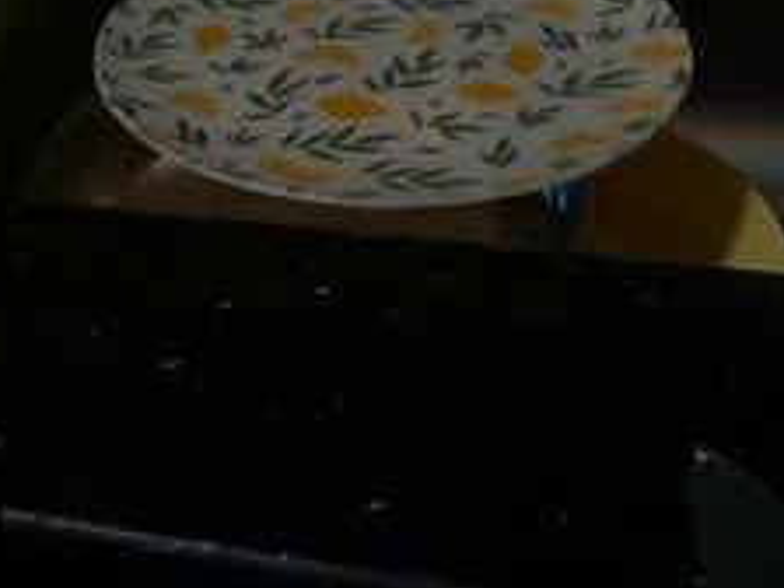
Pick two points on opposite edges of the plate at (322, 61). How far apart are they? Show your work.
Real size ≈ 18.8 cm
Opposite edges: (96, 61), (691, 61)
Size in the image = 691 − 96 = 595 px
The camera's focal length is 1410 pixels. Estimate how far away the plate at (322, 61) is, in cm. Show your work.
Depth = focal length × real size ÷ size in the image = 1410 × 18.8 ÷ 595 = 44.6 cm
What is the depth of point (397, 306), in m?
0.207
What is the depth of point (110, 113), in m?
0.464
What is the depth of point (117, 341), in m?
0.210
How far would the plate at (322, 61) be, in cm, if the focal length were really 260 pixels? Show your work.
Depth = focal length × real size ÷ size in the image = 260 × 18.8 ÷ 595 = 8.2 cm
